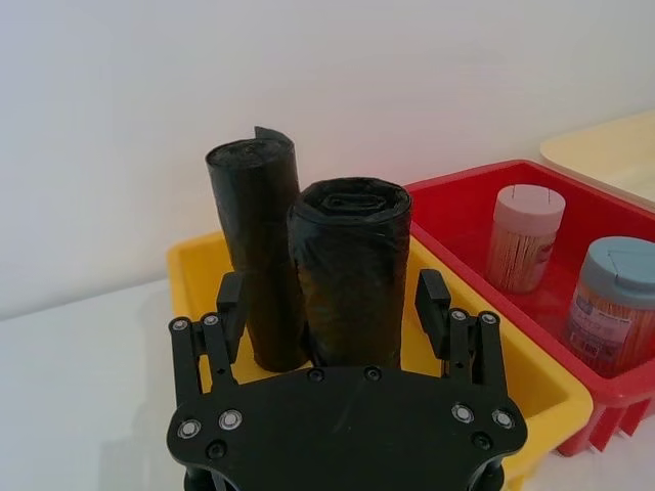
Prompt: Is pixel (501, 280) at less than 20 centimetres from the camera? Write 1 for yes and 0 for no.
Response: 0

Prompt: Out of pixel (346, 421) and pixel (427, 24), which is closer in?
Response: pixel (346, 421)

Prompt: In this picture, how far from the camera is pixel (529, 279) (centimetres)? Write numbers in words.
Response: thirty-seven centimetres

